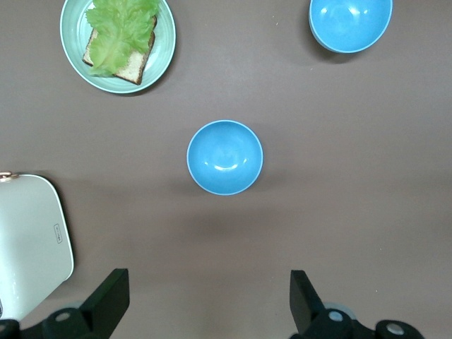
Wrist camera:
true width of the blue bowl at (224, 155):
134 mm
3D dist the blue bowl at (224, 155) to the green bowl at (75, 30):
348 mm
